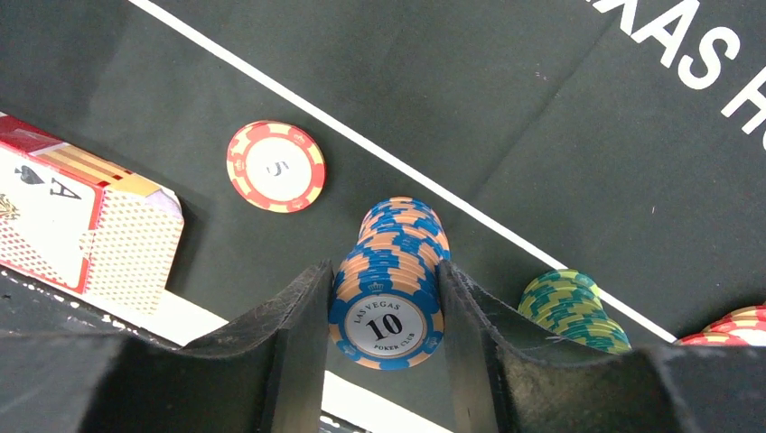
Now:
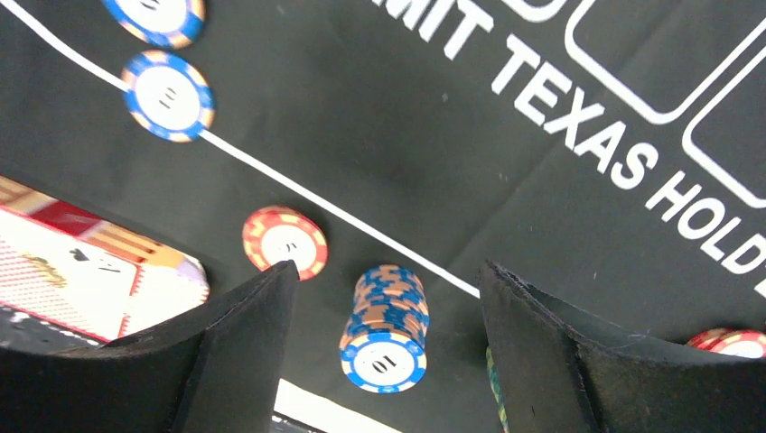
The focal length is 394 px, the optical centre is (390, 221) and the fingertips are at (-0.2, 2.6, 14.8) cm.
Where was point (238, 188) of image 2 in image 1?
[219, 94]
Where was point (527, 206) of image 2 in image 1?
[572, 114]
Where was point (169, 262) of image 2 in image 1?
[137, 190]
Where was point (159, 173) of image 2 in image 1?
[126, 79]
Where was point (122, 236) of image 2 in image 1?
[83, 158]
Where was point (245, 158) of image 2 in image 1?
[226, 56]
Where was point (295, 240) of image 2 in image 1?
[287, 158]
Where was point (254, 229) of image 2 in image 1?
[237, 145]
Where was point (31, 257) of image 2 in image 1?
out of view
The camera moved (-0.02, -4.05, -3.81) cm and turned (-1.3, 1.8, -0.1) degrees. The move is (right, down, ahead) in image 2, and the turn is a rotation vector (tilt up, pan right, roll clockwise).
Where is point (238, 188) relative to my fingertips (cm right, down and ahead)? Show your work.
Same point in image 1: (219, 94)
Lens distortion: small
Corrected for the turn = (219, 94) rotated by (1.3, -1.8, 0.1) degrees = (203, 82)
Shift in y = 82 − 188 = -106 px
Pixels from centre = 82 − 221 = -139 px
Depth = (focal length × move down − pixels from centre × move ahead) / shift = (394 × (-4.05) − (-139) × (-3.81)) / (-106) = (-1595.7 − 529.59) / (-106) = -2125.29 / (-106) = 20.0 cm
Right of the camera = (x − centre x) × depth / focal length = (238 − 390) × 20.0 / 394 = -7.7 cm
Down from the camera = (y − centre y) × depth / focal length = (188 − 221) × 20.0 / 394 = -1.7 cm
From the fingertips = (right, down, depth) − fingertips = (-7.7, -1.7, 20.0) − (-0.2, 2.6, 14.8) = (-7.5, -4.3, 5.2) cm
Between the fingers? no
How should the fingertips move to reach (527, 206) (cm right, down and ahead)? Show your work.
Same point in image 1: (572, 114)
Lens distortion: small
Corrected for the turn = (572, 114) rotated by (1.3, -1.8, 0.1) degrees = (558, 106)
Shift in y = 106 − 206 = -100 px
Pixels from centre = 106 − 221 = -115 px
Depth = (focal length × move down − pixels from centre × move ahead) / shift = (394 × (-4.05) − (-115) × (-3.81)) / (-100) = (-1595.7 − 438.15) / (-100) = -2033.85 / (-100) = 20.3 cm
Right of the camera = (x − centre x) × depth / focal length = (527 − 390) × 20.3 / 394 = 7.1 cm
Down from the camera = (y − centre y) × depth / focal length = (206 − 221) × 20.3 / 394 = -0.8 cm
From the fingertips = (right, down, depth) − fingertips = (7.1, -0.8, 20.3) − (-0.2, 2.6, 14.8) = (7.3, -3.4, 5.5) cm
Between the fingers? no
